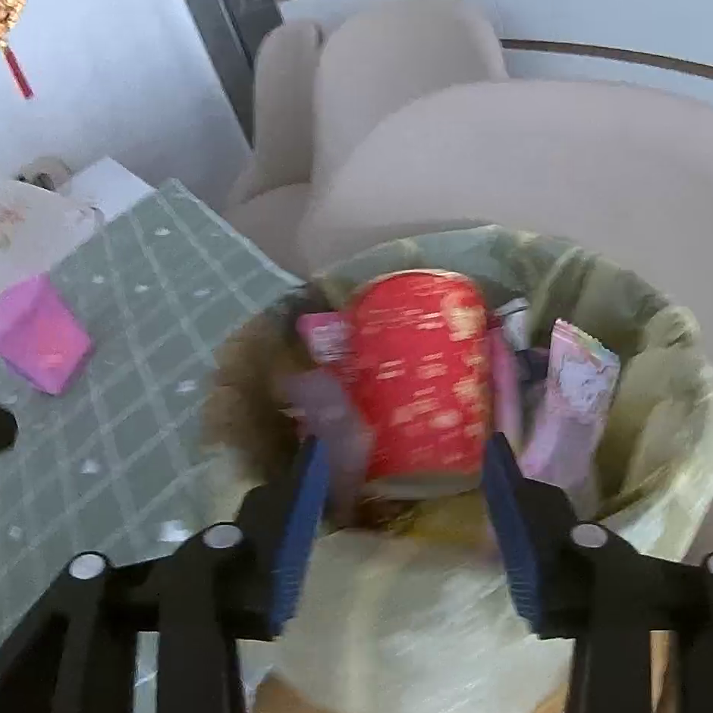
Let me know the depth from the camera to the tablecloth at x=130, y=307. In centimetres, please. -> Approximately 40.4 centimetres.
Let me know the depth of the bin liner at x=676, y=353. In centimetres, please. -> Approximately 17.3 centimetres.
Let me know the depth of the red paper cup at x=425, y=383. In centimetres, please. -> Approximately 17.7 centimetres.
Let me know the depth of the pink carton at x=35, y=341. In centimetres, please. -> Approximately 30.8 centimetres.
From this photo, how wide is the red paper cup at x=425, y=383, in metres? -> Approximately 0.060 metres.
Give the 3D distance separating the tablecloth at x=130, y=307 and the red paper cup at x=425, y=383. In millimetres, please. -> Approximately 359 millimetres.
